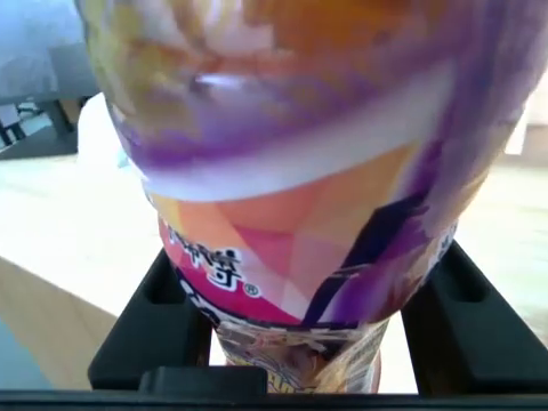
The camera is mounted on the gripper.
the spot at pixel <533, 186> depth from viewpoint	43 centimetres
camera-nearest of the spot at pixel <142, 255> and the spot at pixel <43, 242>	the spot at pixel <142, 255>
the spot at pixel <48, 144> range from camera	89 centimetres
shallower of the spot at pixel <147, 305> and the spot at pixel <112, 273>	the spot at pixel <147, 305>
